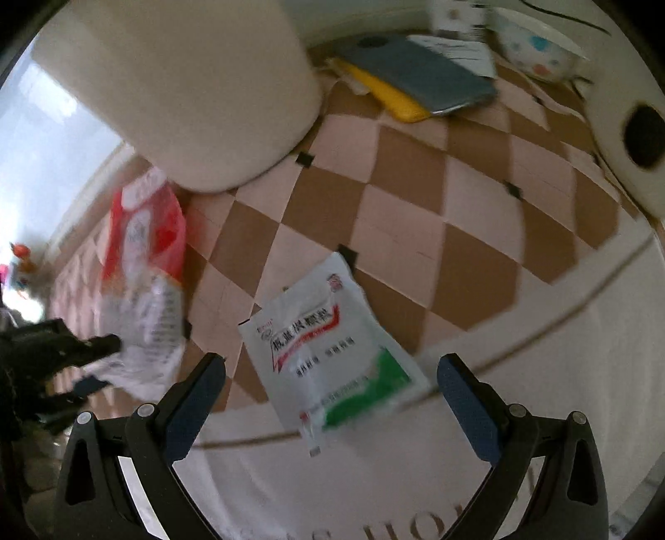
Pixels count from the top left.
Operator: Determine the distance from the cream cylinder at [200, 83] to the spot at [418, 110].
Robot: About 5.3 inches.
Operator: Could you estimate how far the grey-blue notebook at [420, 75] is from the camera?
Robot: It's about 5.4 inches away.
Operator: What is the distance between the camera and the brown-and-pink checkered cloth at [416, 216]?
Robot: The camera is 5.0 inches from the brown-and-pink checkered cloth at [416, 216].
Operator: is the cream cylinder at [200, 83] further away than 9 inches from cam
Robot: Nope.
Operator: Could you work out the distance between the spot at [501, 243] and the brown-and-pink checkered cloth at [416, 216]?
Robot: About 1.9 inches, straight-line.
